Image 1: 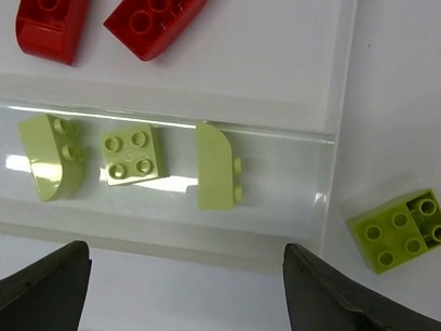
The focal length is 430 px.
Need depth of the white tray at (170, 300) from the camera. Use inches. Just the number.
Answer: 10.3
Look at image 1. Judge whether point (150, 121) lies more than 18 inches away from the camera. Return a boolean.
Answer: False
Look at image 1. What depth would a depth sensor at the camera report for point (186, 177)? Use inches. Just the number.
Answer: 10.3
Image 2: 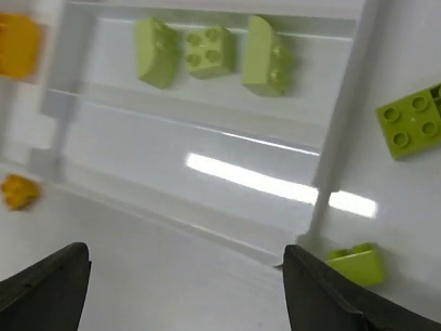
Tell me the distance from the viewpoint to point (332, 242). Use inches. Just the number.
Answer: 11.2
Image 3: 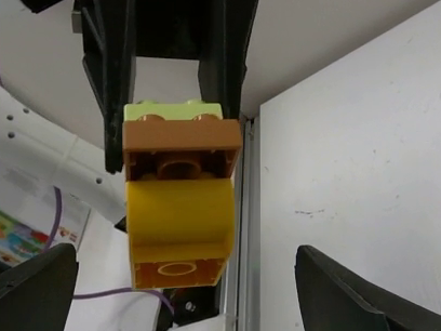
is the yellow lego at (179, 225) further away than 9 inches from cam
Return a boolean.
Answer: False
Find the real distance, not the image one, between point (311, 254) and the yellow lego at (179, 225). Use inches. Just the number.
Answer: 1.6
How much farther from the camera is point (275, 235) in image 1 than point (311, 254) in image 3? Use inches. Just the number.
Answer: 5.2
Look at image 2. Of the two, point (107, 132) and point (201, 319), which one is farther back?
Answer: point (107, 132)
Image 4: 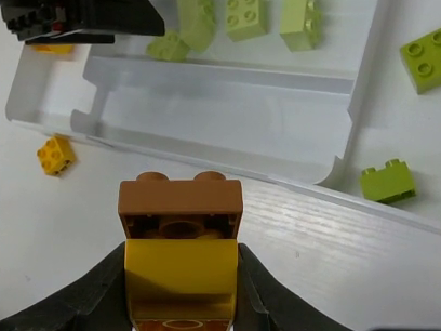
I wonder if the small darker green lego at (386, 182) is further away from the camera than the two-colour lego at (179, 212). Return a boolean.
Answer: True
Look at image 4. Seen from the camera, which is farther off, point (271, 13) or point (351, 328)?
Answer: point (271, 13)
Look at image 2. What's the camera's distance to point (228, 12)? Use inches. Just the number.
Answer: 12.5
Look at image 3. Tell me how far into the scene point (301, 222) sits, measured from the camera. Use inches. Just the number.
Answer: 20.2
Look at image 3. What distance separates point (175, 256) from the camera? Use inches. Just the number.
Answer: 5.0
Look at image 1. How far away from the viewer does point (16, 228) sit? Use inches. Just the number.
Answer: 10.5
